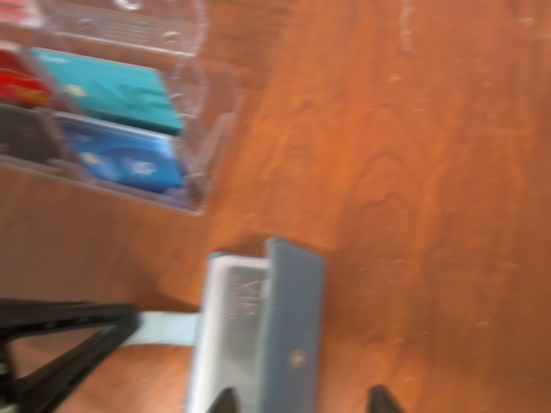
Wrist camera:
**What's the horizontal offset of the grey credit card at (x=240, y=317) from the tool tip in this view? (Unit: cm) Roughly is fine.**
left: 4

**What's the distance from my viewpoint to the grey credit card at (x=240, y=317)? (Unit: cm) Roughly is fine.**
18

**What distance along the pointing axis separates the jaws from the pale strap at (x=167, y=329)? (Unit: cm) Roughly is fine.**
9

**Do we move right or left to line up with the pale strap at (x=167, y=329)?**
left

